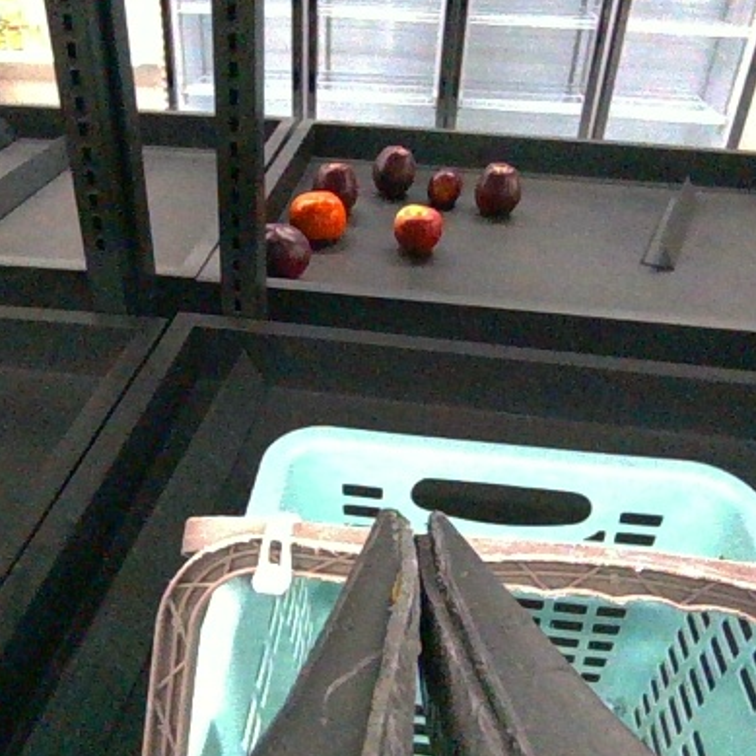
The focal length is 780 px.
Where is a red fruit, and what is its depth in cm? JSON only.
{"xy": [420, 224], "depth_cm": 116.1}
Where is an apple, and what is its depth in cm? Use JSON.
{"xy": [446, 185], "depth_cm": 133.3}
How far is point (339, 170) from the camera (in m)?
1.308
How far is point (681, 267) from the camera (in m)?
1.169
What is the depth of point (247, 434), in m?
0.792
